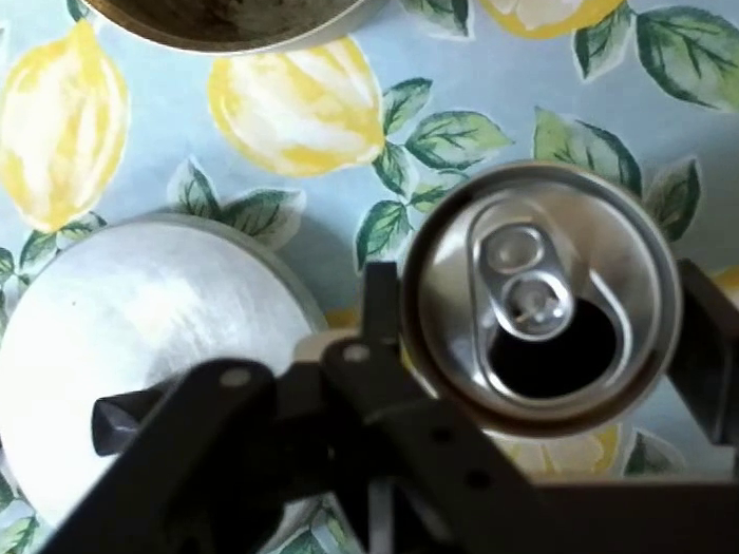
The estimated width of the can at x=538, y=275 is 5 centimeters.
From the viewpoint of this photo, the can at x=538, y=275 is 14 centimeters away.
